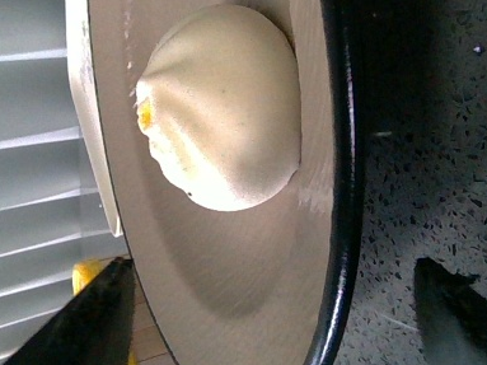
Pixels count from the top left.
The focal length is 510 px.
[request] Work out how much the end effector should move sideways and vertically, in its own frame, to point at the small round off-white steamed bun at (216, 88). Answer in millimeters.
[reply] 9 mm to the left and 22 mm up.
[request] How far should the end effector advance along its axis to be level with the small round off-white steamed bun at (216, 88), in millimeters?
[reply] Around 41 mm.
